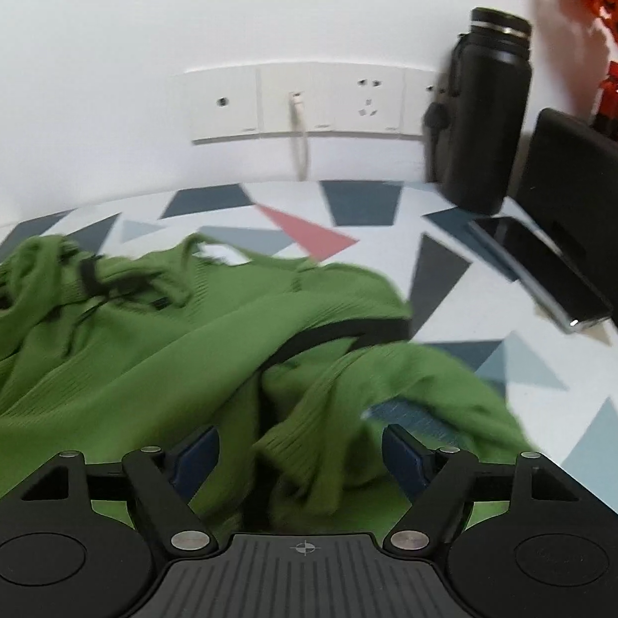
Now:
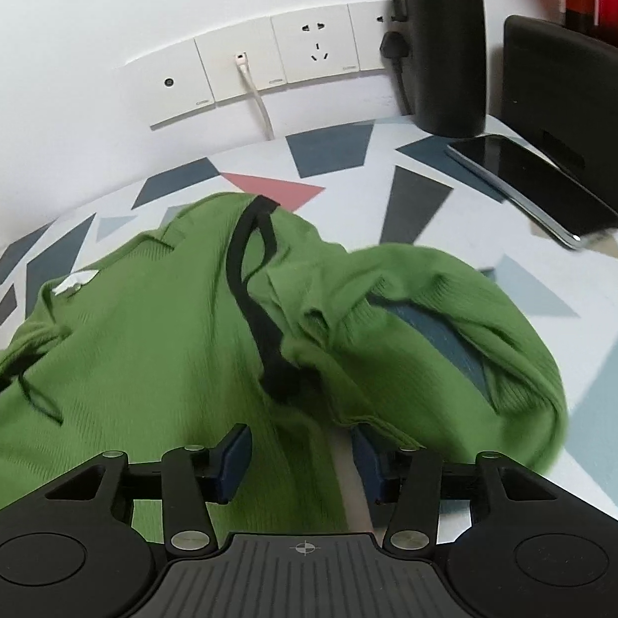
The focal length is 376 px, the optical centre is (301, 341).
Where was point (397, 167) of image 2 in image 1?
[423, 234]
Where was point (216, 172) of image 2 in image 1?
[250, 202]
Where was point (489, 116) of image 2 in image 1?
[508, 198]
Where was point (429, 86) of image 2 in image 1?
[462, 162]
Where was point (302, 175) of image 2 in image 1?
[335, 223]
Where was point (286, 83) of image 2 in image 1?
[331, 130]
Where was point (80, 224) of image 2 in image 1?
[101, 220]
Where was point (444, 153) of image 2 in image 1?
[465, 227]
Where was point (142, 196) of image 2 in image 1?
[171, 207]
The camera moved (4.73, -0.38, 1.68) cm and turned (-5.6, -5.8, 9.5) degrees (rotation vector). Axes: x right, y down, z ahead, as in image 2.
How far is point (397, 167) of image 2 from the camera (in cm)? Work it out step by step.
Same point in image 1: (423, 234)
Lens distortion: too large to triangulate
Depth: about 31.5 cm
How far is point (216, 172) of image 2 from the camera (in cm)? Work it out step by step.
Same point in image 1: (250, 202)
Lens distortion: too large to triangulate
Depth: about 38.2 cm
